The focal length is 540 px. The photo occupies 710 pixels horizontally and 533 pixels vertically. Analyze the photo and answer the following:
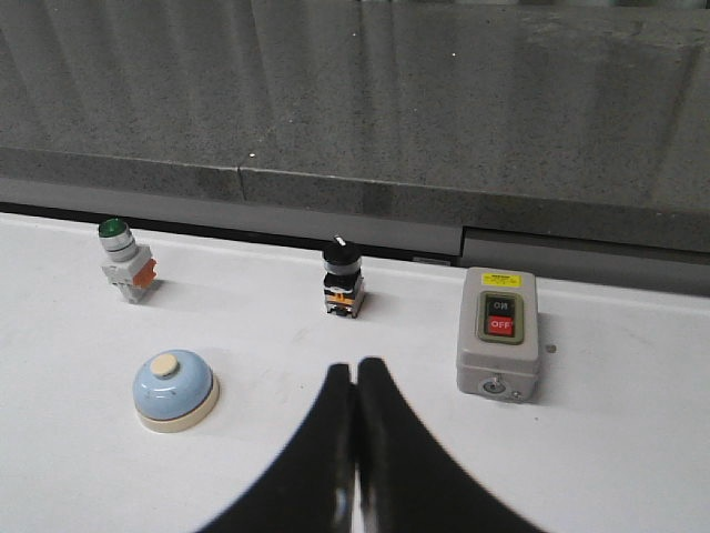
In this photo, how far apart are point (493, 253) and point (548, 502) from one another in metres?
0.24

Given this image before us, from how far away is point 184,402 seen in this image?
40.6cm

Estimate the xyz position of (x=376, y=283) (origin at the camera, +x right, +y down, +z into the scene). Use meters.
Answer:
(0.025, 0.030, 0.538)

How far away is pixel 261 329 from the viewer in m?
0.50

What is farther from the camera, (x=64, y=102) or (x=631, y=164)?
(x=64, y=102)

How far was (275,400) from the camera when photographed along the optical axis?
434 millimetres

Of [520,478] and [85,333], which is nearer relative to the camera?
[520,478]

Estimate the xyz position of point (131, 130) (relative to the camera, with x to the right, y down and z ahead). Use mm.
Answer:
(-242, -135, 606)

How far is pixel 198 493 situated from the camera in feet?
1.24

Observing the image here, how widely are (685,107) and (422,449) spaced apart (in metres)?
0.67

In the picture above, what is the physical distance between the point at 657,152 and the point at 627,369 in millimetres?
220

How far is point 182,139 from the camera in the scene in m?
0.59

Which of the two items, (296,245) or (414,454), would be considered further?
(296,245)

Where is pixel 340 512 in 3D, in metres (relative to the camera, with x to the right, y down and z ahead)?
(-0.001, 0.030, 0.064)

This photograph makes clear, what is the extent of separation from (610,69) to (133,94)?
604 mm

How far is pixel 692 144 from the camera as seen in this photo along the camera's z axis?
1.773 ft

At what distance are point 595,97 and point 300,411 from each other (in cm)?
49.3

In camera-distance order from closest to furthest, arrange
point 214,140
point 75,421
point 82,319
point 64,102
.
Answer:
point 75,421, point 82,319, point 214,140, point 64,102

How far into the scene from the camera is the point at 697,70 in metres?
0.69

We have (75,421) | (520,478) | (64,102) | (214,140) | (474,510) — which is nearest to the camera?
(474,510)

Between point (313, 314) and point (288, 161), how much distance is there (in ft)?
0.51

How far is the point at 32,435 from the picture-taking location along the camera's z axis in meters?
0.42

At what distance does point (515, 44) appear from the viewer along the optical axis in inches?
31.33
